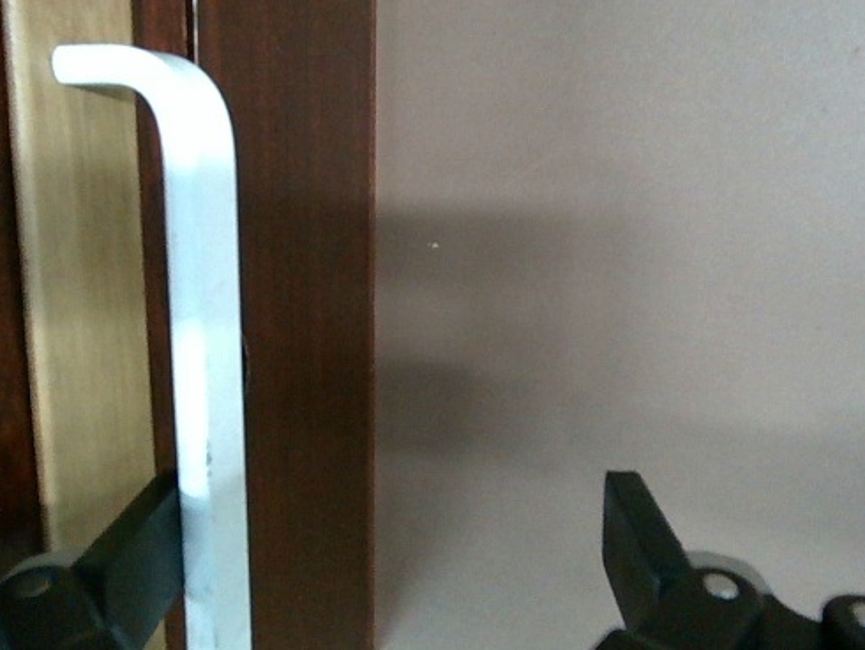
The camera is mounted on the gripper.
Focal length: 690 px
<question>Please estimate the fingertips' distance from the white handle located at (182,98). Report lengths in centimetres. Tell me briefly.</question>
<answer>The white handle located at (182,98) sits 10.6cm from the gripper's fingertips.</answer>
